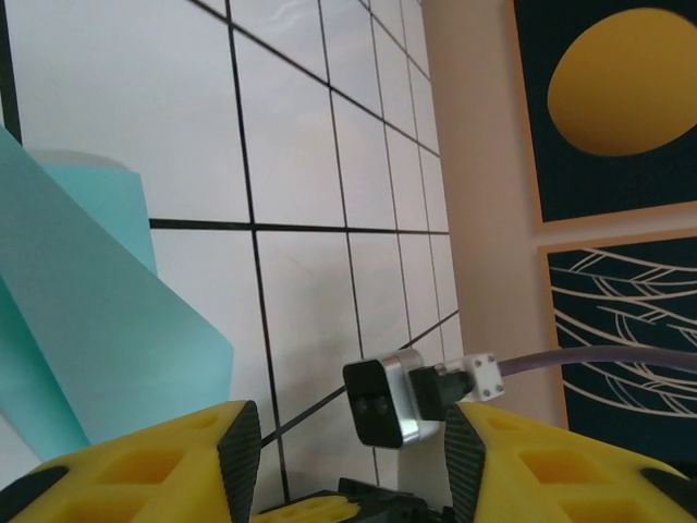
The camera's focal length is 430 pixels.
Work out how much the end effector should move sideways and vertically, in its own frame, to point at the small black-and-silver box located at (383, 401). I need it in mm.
15 mm to the right, then 70 mm down
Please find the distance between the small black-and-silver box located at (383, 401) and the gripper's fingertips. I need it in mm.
~106 mm
